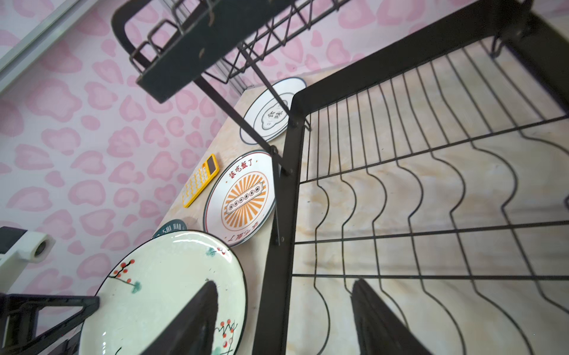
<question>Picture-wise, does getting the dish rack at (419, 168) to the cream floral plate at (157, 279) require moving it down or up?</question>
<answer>Down.</answer>
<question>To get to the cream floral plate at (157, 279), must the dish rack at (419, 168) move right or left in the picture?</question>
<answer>Left.</answer>
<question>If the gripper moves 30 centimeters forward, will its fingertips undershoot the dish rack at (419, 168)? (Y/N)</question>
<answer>N.</answer>
